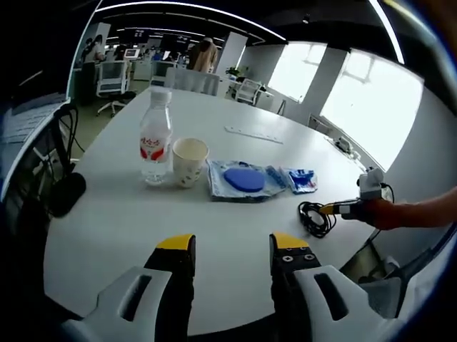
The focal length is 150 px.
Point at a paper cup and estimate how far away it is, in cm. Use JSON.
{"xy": [189, 161], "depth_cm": 23.6}
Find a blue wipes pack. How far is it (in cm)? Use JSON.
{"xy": [300, 180], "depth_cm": 43.5}
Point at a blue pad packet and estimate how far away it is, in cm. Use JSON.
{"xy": [241, 180], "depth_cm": 34.1}
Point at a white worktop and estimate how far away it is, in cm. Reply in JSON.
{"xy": [106, 214], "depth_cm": 17.4}
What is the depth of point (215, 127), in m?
0.559
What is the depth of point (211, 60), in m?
2.174
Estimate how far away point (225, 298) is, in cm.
15.0
